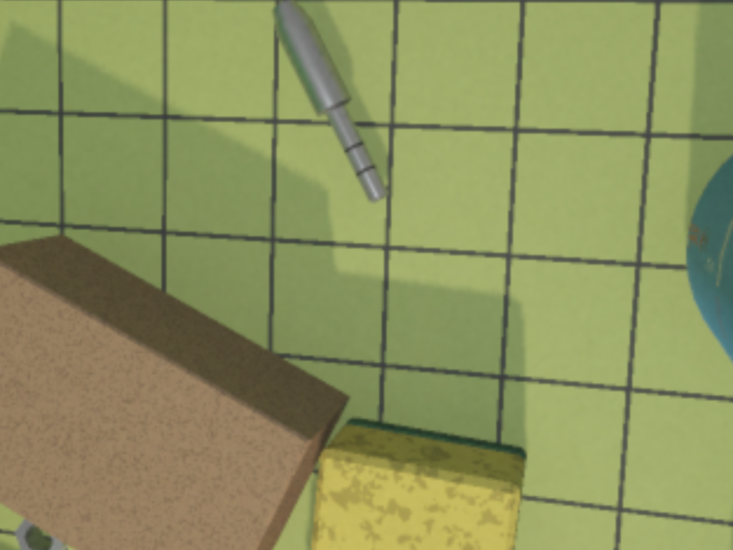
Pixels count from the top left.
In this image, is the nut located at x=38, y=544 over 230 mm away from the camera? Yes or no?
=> yes
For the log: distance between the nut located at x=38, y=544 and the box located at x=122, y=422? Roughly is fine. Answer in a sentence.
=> As the crow flies, the nut located at x=38, y=544 to the box located at x=122, y=422 is 89 mm.
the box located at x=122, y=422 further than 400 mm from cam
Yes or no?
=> no
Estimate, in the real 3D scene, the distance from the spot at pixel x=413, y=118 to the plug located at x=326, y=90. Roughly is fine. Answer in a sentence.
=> The segment joining the spot at pixel x=413, y=118 and the plug located at x=326, y=90 has a length of 27 mm.
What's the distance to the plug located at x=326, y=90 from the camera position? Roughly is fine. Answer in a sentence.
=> From where the picture was taken, the plug located at x=326, y=90 is about 239 mm away.
